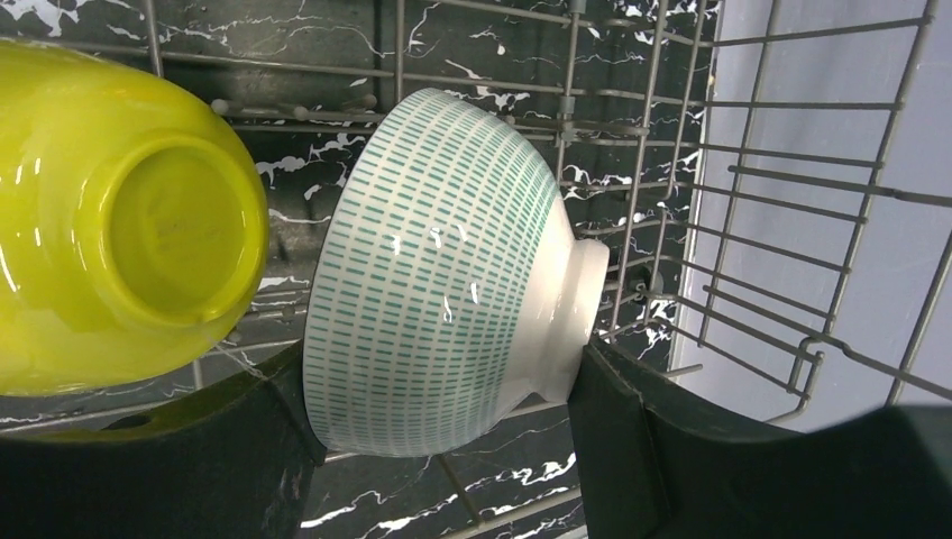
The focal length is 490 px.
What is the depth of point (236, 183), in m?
0.161
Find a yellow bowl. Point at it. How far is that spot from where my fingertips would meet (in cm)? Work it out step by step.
Where the fingertips would meet: pixel (451, 332), depth ≈ 14.9 cm
Yellow bowl: pixel (134, 210), depth ≈ 13.3 cm
Ahead = object depth - fingertip depth = 13.3 - 14.9 = -1.6 cm
Right of the fingertips ≈ -8.7 cm
Down from the fingertips ≈ -3.5 cm
Straight-line distance = sqrt(ahead^2 + right^2 + down^2) = sqrt((-1.6)^2 + (-8.7)^2 + (-3.5)^2) = 9.5 cm
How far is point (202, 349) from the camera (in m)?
0.163
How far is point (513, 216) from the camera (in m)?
0.117
